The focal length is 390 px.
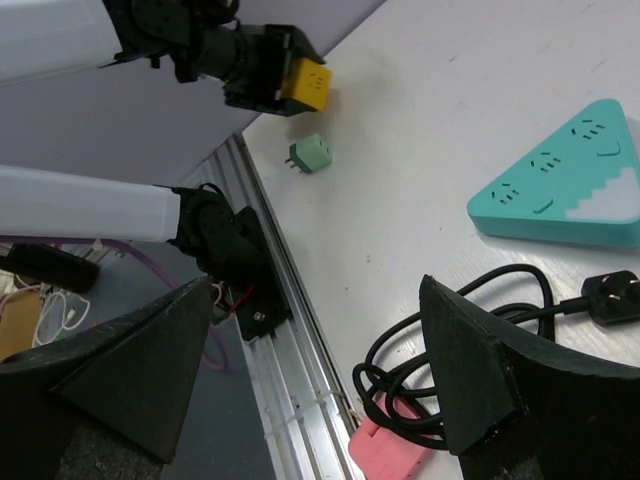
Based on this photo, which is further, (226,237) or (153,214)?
(226,237)

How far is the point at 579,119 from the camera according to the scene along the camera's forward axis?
1.102ft

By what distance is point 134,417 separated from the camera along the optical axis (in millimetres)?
91

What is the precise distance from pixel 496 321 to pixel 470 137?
0.373 m

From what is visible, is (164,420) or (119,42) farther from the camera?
(119,42)

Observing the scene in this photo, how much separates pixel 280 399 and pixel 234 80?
0.367 metres

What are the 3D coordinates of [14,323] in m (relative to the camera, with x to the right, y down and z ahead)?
(-0.660, 0.181, 0.818)

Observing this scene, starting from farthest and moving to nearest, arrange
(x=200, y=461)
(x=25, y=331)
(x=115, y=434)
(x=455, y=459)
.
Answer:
1. (x=25, y=331)
2. (x=200, y=461)
3. (x=455, y=459)
4. (x=115, y=434)

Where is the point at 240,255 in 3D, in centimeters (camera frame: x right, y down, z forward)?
(-10.4, 2.1, 47.0)

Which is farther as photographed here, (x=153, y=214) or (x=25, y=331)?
(x=25, y=331)

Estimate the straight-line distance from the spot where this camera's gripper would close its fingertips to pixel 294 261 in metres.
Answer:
0.348

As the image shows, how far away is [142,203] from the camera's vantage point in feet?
1.237

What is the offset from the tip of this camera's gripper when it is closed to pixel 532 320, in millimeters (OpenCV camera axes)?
(170, 48, 165)

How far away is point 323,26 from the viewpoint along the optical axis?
641 millimetres

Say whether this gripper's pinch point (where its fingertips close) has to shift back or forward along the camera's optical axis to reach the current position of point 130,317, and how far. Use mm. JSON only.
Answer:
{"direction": "back", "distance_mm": 46}

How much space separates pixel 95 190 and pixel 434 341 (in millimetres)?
337

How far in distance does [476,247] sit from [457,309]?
283 millimetres

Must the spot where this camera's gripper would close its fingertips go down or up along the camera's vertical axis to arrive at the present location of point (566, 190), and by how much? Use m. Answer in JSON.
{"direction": "up", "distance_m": 0.056}

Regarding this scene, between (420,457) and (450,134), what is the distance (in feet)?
1.079

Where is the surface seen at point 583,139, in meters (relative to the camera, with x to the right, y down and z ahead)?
(0.213, -0.082, 0.323)

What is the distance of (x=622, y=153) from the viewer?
0.295 metres

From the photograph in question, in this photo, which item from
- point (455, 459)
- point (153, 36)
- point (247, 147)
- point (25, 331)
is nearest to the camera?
point (455, 459)

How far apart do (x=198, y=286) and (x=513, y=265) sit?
0.276m

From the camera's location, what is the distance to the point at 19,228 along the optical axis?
0.312m

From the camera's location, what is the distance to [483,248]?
366mm

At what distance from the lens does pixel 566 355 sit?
7.7cm

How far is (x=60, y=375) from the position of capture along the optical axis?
0.220 feet
